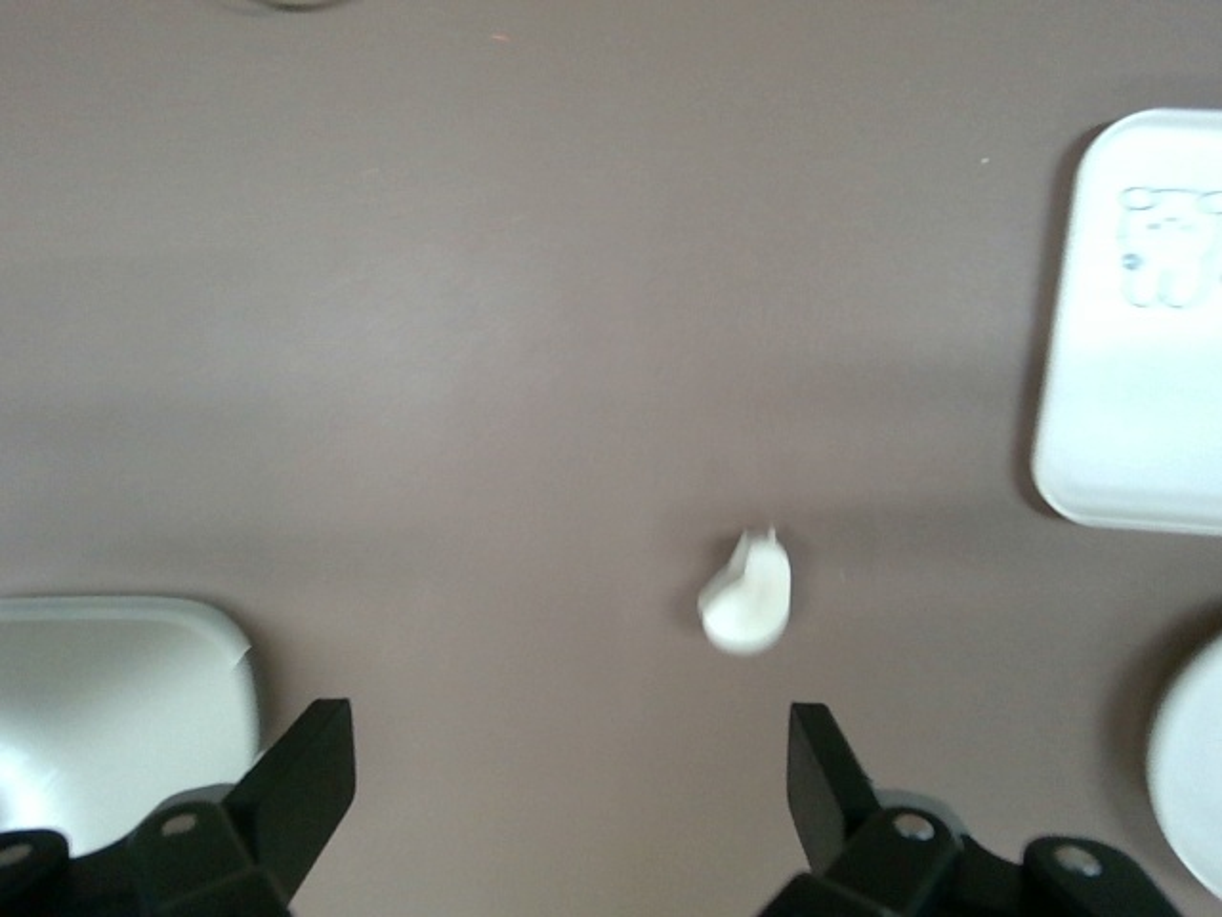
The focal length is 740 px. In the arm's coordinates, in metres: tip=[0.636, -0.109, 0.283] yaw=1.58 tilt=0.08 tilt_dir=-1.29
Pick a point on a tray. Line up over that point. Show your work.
Tray: pixel (1137, 325)
Spot straight below the gripper: (636, 518)
Error right in the image ≈ 0.280 m
Error up in the image ≈ 0.107 m
Image right, in the arm's axes = (cos(yaw), sin(yaw)) = (cos(1.58), sin(1.58)) = (-0.009, 1.000)
Image up, in the arm's axes = (-sin(yaw), cos(yaw)) = (-1.000, -0.009)
Move = error right × image right + error up × image up = 0.280 × (-0.009, 1.000) + 0.107 × (-1.000, -0.009) = (-0.110, 0.279) m
New position = tip + move = (0.636, -0.109) + (-0.110, 0.279) = (0.526, 0.170) m
Distance to move = √((-0.110)² + 0.279²) = 0.300 m
Already lined up (within 0.02 m)? 0.300 ≥ 0.02, so no
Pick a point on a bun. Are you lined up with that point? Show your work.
Bun: pixel (747, 595)
Spot straight below the gripper: (636, 518)
Error right in the image ≈ 0.064 m
Error up in the image ≈ -0.040 m
Image right, in the arm's axes = (cos(yaw), sin(yaw)) = (cos(1.58), sin(1.58)) = (-0.009, 1.000)
Image up, in the arm's axes = (-sin(yaw), cos(yaw)) = (-1.000, -0.009)
Move = error right × image right + error up × image up = 0.064 × (-0.009, 1.000) + (-0.040) × (-1.000, -0.009) = (0.039, 0.064) m
New position = tip + move = (0.636, -0.109) + (0.039, 0.064) = (0.675, -0.045) m
Distance to move = √(0.039² + 0.064²) = 0.075 m
Lined up (within 0.02 m)? 0.075 ≥ 0.02, so no
